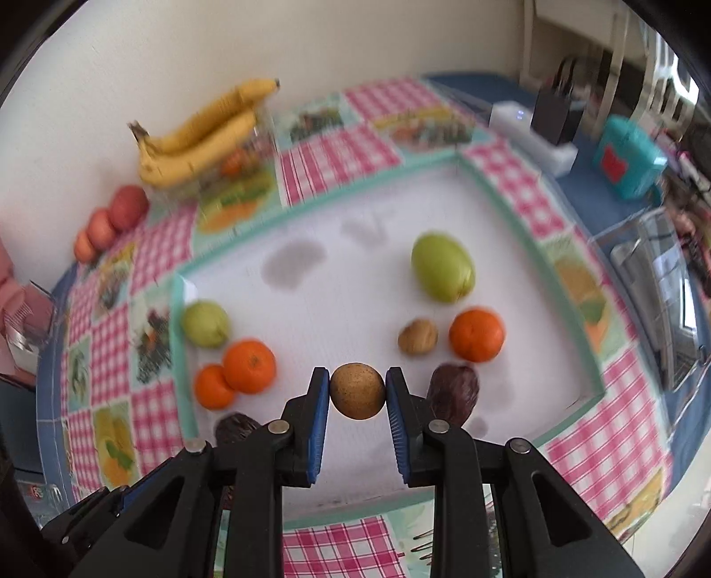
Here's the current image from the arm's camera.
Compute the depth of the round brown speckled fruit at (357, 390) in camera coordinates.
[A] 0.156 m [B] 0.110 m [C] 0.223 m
B
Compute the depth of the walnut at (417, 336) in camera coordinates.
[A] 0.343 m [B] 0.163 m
B
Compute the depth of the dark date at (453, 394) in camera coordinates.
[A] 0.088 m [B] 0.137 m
B
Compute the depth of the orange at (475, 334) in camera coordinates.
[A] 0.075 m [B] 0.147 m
B
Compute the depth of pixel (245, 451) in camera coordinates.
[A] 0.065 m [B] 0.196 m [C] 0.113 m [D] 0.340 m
A
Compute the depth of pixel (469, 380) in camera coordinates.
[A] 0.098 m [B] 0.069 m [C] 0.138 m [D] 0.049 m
C
